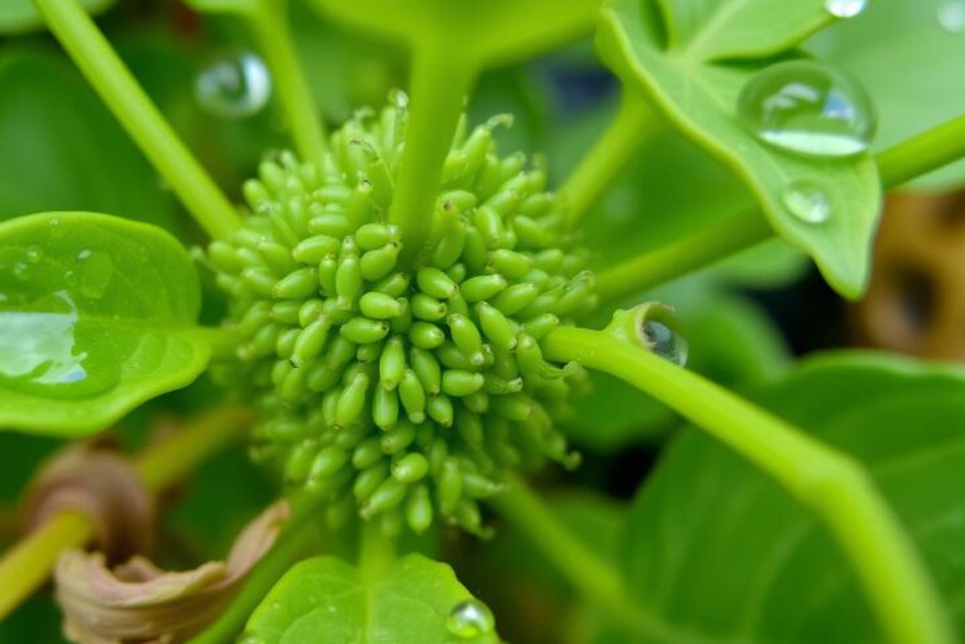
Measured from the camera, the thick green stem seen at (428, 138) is 8 cm away.
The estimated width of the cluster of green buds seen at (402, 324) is 2 cm.
